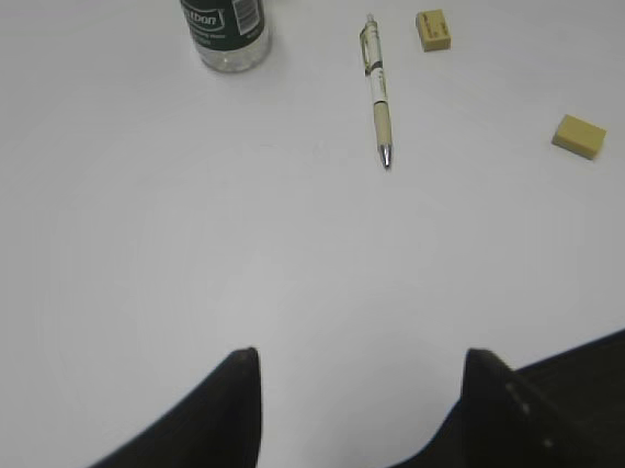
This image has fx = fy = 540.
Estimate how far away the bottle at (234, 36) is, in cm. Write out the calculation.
Actual size ≈ 5.7 cm
Opposite edges: (192, 36), (269, 36)
Apparent size = 269 - 192 = 77 px
Depth = focal length * actual size / apparent size = 540 * 5.7 / 77 = 40.0 cm
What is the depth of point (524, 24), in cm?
44.8
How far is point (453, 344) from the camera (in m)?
0.332
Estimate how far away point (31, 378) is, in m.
0.324
